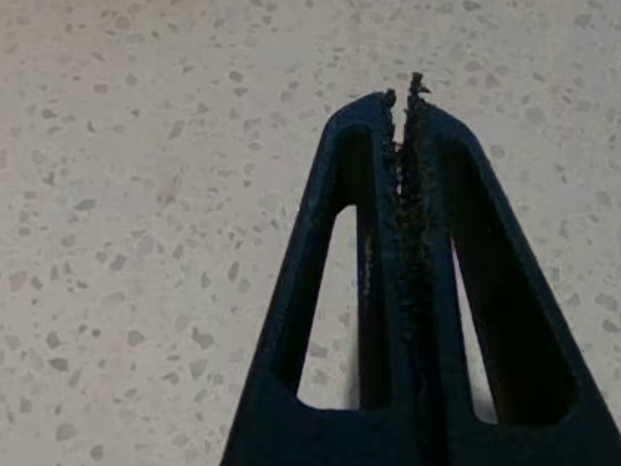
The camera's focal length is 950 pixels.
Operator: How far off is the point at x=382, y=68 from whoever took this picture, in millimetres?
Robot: about 242 millimetres
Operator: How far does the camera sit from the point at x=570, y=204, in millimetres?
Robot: about 230 millimetres
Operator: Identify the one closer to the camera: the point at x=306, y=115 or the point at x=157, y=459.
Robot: the point at x=157, y=459
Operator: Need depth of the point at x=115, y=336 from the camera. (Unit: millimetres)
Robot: about 214 millimetres
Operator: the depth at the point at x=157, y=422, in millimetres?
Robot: about 207 millimetres
